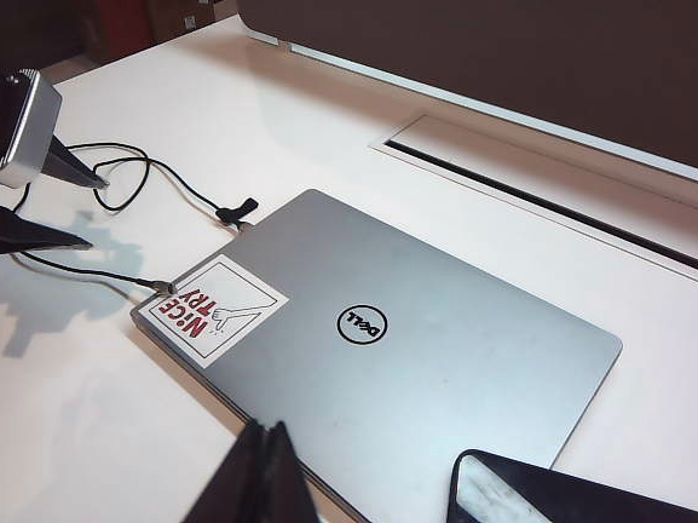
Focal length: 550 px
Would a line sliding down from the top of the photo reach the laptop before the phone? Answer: Yes.
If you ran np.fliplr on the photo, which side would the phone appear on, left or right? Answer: Left.
